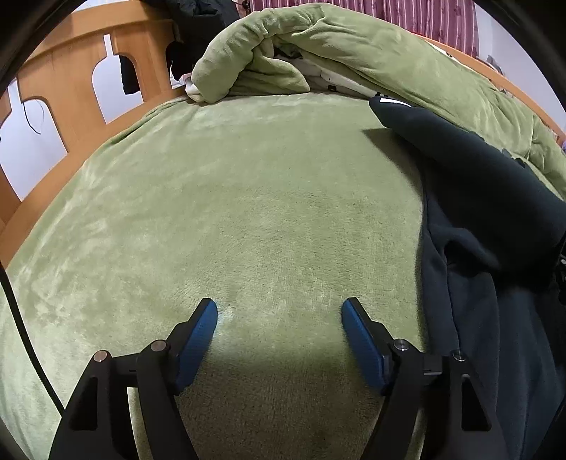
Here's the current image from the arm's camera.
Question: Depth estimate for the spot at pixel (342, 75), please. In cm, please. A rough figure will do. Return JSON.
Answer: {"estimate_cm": 34}

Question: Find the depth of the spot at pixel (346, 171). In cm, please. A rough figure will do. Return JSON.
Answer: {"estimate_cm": 18}

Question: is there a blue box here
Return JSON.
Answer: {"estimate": false}

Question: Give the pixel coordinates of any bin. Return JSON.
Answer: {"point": null}

